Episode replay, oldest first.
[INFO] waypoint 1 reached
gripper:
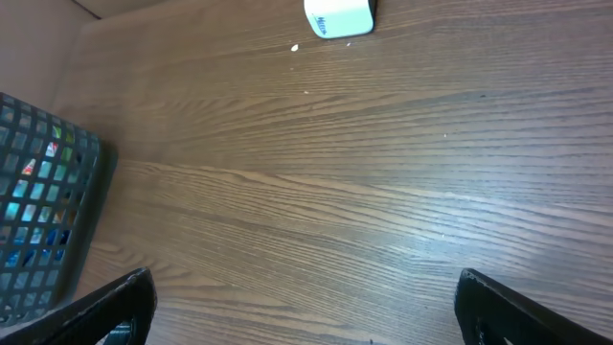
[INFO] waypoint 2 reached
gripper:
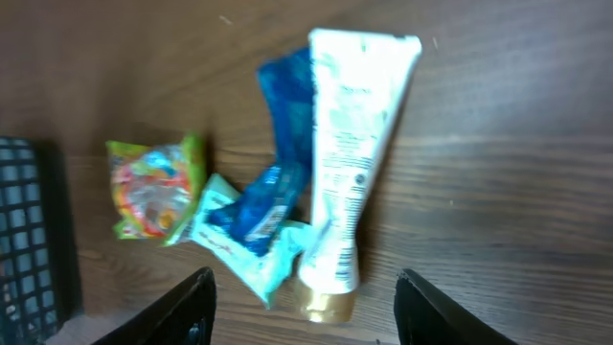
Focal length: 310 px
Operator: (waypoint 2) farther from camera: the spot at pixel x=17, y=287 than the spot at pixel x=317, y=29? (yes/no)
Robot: Yes
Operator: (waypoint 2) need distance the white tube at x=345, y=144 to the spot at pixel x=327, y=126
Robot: My estimate is 19 millimeters.
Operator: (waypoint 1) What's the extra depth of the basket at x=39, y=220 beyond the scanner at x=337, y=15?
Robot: I'd say 100 millimeters.
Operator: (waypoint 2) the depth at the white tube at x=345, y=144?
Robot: Roughly 212 millimeters from the viewpoint.
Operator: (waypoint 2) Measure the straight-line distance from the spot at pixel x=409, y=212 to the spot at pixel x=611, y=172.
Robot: Estimated: 117 millimeters.
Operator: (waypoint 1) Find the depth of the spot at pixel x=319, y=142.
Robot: 427 millimeters.
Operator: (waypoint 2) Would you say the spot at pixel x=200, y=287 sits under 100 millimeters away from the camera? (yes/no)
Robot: Yes
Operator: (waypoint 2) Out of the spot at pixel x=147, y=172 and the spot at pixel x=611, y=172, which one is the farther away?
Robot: The spot at pixel x=147, y=172 is further away.
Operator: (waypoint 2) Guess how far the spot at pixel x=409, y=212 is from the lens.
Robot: The spot at pixel x=409, y=212 sits about 238 millimeters away.
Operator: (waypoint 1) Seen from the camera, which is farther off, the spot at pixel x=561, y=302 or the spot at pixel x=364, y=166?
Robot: The farther one is the spot at pixel x=364, y=166.
